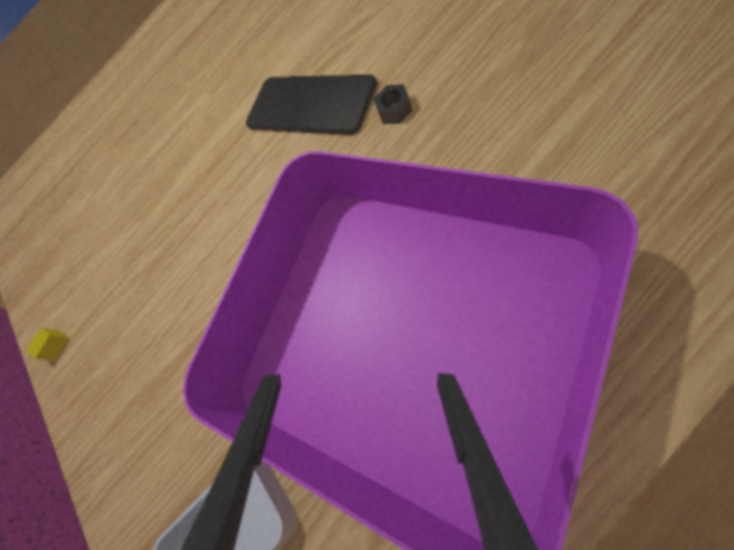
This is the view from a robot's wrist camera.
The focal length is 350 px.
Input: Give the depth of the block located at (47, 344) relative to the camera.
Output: 38.7 centimetres.
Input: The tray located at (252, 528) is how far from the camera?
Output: 26.4 centimetres.
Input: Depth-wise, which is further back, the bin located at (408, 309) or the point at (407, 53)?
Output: The point at (407, 53).
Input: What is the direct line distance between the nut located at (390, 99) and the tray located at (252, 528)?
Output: 39.6 centimetres.
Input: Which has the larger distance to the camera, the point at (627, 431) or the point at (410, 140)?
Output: The point at (410, 140).
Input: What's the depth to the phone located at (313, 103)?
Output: 38.8 centimetres.
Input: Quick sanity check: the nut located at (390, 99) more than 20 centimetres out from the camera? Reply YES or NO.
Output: YES.
